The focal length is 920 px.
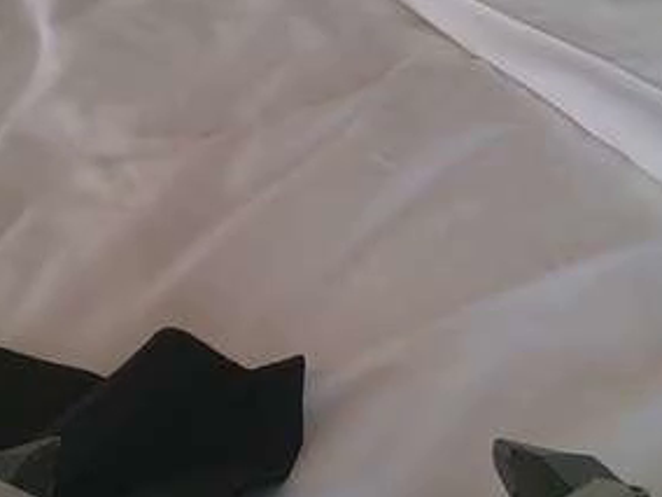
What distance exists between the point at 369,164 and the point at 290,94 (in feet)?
0.332

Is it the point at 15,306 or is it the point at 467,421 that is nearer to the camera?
the point at 467,421

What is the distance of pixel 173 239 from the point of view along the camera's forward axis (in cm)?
36.9

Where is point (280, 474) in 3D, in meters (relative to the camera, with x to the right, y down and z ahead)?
(-0.015, 0.064, 0.259)

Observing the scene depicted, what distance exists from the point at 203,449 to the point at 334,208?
5.23 inches

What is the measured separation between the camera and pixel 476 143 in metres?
0.398

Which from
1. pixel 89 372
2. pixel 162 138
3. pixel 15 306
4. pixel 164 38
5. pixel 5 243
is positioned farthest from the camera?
pixel 164 38

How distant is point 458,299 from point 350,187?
0.084 m

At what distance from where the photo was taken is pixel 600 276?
1.048 feet

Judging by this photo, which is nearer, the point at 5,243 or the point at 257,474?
the point at 257,474

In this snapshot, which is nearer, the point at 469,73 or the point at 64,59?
the point at 469,73

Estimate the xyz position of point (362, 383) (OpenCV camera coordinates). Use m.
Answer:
(0.009, 0.042, 0.288)

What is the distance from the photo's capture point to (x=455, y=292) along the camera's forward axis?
1.046ft

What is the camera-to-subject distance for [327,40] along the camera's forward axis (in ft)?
1.730

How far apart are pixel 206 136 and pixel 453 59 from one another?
0.140m

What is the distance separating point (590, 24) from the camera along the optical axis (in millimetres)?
431

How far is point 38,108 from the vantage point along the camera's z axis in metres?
0.511

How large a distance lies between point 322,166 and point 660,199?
134mm

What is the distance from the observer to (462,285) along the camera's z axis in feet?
1.056

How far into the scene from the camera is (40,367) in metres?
0.304

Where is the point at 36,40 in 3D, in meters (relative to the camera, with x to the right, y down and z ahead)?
(-0.202, -0.142, 0.606)

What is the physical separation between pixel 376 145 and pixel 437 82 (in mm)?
71

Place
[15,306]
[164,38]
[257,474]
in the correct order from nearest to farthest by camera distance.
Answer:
[257,474] → [15,306] → [164,38]
